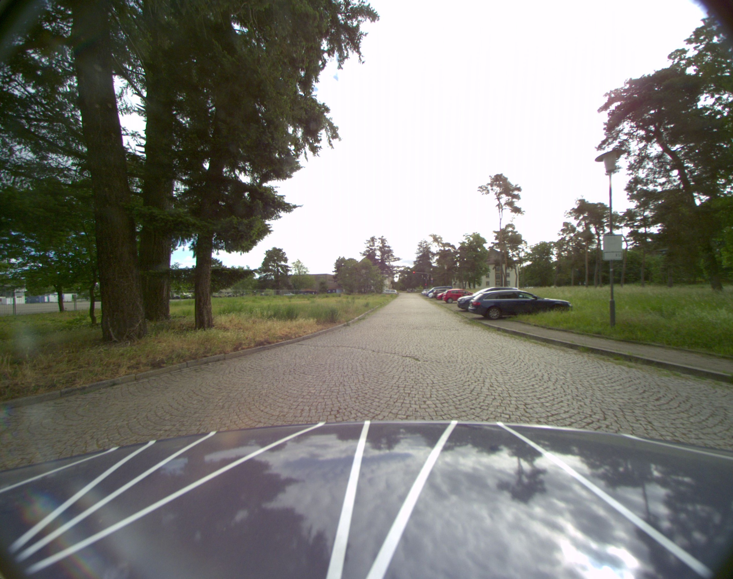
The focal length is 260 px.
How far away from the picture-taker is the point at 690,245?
21366 millimetres

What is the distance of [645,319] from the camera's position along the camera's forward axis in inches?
292

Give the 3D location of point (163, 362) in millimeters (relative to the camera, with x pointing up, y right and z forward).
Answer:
(-1577, -4589, 5780)

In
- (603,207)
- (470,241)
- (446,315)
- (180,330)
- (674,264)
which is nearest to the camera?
(180,330)

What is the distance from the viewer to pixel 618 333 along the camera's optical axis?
7.21m

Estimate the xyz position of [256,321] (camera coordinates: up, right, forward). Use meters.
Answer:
(-1.22, -4.65, 10.74)

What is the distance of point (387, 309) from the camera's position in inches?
840

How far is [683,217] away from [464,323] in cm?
2297

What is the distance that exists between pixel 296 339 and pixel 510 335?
7542 mm

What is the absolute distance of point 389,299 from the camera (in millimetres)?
39728

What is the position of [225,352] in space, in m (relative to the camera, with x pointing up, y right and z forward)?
(-1.56, -3.67, 6.63)

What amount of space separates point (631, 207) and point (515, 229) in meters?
21.2

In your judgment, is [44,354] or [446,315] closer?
[44,354]

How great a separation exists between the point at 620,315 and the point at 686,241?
72.2 ft

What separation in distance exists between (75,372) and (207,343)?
2.42 meters

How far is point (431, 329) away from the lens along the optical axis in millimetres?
10633

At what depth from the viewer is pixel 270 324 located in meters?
10.7

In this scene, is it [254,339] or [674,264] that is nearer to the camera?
[254,339]

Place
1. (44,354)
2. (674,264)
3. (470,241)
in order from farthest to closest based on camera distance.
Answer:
(470,241), (674,264), (44,354)

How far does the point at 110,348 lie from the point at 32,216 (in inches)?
118

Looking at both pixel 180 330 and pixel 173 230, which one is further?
pixel 180 330

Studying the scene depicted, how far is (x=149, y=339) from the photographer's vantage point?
24.0 ft

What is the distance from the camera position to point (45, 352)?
5.79 m
